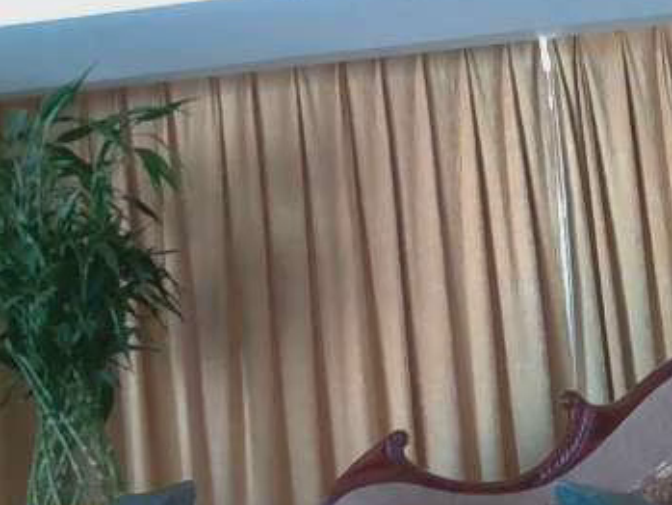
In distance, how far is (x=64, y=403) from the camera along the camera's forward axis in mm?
2315

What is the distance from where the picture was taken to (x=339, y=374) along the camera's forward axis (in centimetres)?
299.0

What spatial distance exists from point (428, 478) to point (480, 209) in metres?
1.149

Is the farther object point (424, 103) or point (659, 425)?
point (424, 103)

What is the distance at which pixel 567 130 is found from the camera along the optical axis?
306.2cm

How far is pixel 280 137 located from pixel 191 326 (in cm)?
84.8

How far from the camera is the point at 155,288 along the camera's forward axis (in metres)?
2.768

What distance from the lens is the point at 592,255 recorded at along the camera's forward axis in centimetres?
299.4

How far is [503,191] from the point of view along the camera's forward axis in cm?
303.6

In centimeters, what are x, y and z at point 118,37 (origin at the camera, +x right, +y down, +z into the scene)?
(-72.6, -71.2, 259.9)

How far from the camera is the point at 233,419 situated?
2.996 meters

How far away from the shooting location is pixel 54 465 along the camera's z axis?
2.275m

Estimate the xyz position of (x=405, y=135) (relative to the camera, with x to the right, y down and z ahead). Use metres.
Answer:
(0.280, -0.464, 3.112)

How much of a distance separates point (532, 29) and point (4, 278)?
2.073 metres

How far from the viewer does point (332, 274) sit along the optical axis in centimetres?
305.0

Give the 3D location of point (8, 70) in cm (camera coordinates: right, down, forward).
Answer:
(-117.7, -65.0, 278.6)

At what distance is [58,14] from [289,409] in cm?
162.4

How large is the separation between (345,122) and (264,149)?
0.347 m

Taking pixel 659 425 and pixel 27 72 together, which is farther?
pixel 27 72

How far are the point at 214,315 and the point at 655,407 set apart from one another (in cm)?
167.3

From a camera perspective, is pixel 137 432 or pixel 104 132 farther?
pixel 137 432
